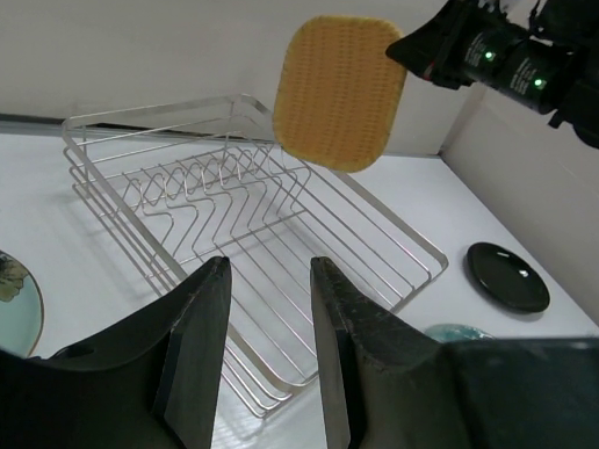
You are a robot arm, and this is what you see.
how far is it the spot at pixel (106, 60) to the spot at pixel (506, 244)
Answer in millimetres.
A straight line from the spot at pixel (106, 60) to the spot at pixel (506, 244) would be 775mm long.
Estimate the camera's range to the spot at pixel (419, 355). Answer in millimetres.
The depth of the spot at pixel (419, 355) is 69mm.
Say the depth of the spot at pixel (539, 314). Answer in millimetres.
Measured from the camera, the spot at pixel (539, 314) is 753mm away.
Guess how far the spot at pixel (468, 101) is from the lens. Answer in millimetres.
The distance between the lens and the spot at pixel (468, 101) is 1027mm.
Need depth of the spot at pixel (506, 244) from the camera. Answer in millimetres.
From the lens, the spot at pixel (506, 244) is about 888mm away.
